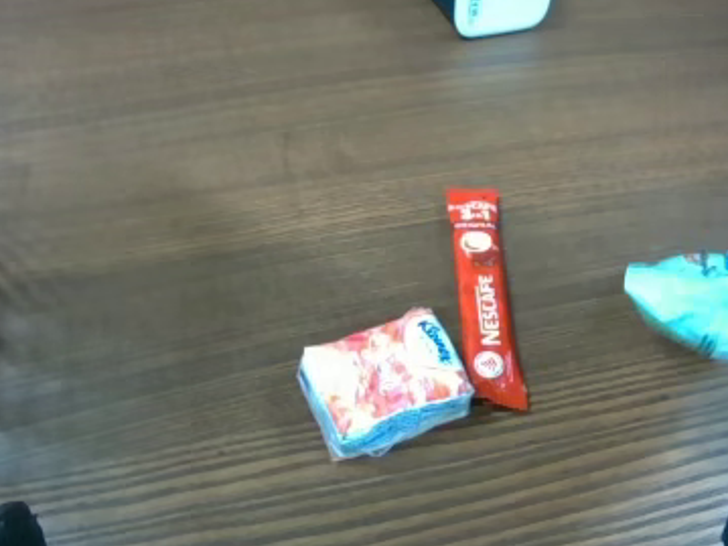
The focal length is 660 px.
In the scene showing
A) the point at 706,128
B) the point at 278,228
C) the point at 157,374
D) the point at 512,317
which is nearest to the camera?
the point at 157,374

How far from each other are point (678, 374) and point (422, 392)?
14.8cm

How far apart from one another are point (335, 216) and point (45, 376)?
183 mm

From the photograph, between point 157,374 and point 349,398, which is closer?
point 349,398

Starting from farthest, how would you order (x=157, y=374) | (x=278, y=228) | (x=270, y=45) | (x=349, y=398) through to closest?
1. (x=270, y=45)
2. (x=278, y=228)
3. (x=157, y=374)
4. (x=349, y=398)

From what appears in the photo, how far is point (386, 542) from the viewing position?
0.928 ft

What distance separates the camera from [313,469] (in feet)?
0.99

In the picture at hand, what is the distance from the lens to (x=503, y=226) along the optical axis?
16.14 inches

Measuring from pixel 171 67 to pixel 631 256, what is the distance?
35.3 centimetres

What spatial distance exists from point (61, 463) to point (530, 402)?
22.6 centimetres

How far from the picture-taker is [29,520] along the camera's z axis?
0.09 metres

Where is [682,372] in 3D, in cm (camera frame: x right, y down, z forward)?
(17.1, 5.3, 34.4)

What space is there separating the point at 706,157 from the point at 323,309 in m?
0.30

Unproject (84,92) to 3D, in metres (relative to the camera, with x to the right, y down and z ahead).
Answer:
(-0.198, -0.127, 0.478)

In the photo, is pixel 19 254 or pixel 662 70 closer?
pixel 19 254

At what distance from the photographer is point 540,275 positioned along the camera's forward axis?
1.263 feet

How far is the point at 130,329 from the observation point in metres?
0.35

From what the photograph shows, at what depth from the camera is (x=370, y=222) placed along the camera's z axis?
0.41 meters

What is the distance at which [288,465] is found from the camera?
11.99 inches

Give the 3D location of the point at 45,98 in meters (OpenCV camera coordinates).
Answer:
(-0.222, -0.122, 0.472)

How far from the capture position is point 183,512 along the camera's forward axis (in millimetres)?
289

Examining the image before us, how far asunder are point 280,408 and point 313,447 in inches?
1.03

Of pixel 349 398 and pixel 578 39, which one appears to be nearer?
pixel 349 398
